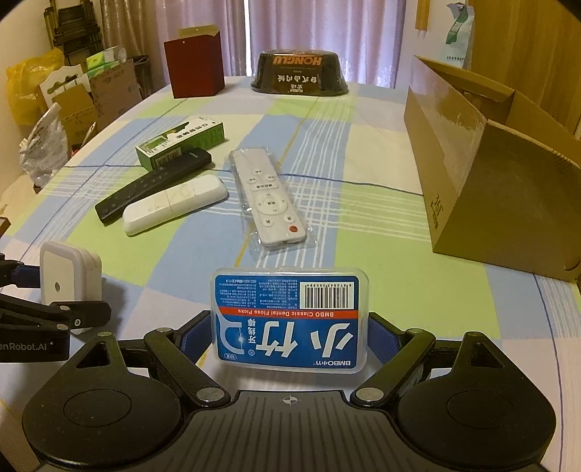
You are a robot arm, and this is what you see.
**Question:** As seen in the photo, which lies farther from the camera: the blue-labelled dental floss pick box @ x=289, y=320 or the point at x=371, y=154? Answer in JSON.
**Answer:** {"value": "point at x=371, y=154"}

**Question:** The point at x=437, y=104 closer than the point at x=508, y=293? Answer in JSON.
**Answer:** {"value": false}

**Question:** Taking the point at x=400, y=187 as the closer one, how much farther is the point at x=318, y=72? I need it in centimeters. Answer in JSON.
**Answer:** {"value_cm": 17.0}

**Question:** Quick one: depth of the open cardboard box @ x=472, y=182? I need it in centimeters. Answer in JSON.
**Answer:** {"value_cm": 15.9}

